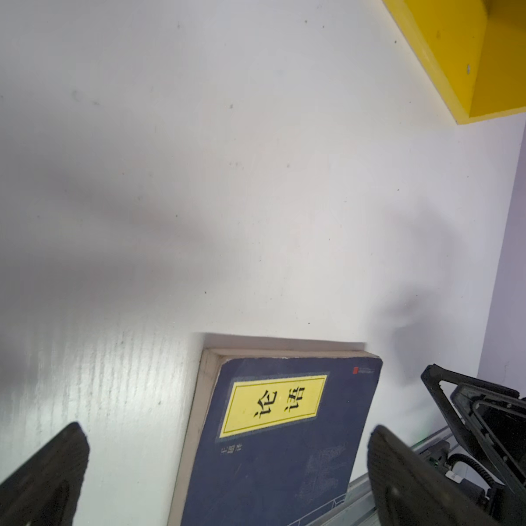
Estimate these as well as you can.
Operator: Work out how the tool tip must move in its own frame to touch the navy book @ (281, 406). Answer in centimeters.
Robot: Shift 3.5 cm right, 7.4 cm down and 7.2 cm forward.
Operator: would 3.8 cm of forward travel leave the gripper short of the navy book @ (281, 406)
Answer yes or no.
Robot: Yes.
